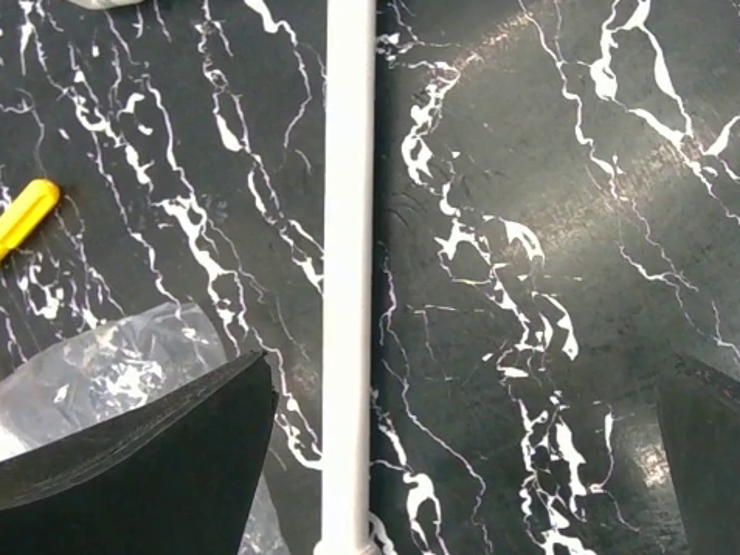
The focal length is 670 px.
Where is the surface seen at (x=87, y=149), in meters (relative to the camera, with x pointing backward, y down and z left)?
(-0.476, -0.085, 0.184)

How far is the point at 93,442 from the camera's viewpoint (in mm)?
99

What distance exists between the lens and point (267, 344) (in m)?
0.415

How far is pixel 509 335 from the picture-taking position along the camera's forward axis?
1.136 ft

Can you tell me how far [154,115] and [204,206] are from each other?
0.071 meters

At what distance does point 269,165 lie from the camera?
1.352 feet

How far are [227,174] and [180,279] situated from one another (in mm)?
74

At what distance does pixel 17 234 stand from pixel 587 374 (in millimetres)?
388

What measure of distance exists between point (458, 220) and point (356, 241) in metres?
0.055

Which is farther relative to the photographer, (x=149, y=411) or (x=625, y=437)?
(x=625, y=437)

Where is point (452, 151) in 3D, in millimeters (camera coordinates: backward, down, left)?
(-359, -68, -45)

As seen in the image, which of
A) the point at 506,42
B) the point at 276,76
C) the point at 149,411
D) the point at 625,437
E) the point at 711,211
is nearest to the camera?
the point at 149,411

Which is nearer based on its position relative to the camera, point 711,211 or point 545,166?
point 711,211

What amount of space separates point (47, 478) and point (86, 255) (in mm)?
424

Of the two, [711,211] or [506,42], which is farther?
[506,42]

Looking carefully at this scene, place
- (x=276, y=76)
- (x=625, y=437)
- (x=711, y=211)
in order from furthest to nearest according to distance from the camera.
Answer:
1. (x=276, y=76)
2. (x=625, y=437)
3. (x=711, y=211)

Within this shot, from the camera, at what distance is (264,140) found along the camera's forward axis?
413 mm

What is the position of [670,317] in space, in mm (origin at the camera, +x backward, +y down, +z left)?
(-309, 19, -146)

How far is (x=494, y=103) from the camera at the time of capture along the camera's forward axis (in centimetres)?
34.8

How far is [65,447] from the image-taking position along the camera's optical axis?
97 mm

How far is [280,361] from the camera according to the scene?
1.349 feet

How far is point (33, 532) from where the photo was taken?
0.241 feet

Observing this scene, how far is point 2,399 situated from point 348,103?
0.308m
